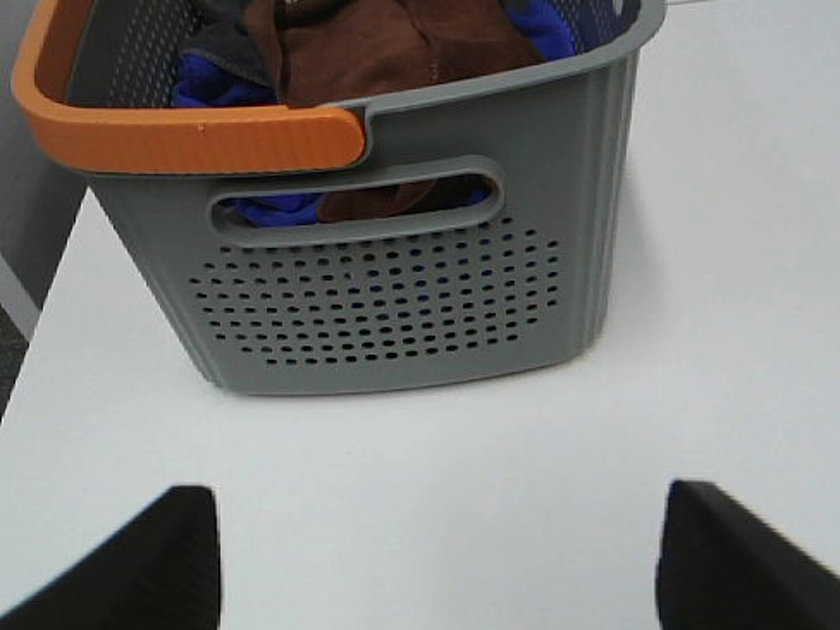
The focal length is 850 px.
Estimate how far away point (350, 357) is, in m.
0.429
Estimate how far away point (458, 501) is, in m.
0.414
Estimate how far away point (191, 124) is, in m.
0.316
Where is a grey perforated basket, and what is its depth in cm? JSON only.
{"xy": [493, 288], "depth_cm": 39.9}
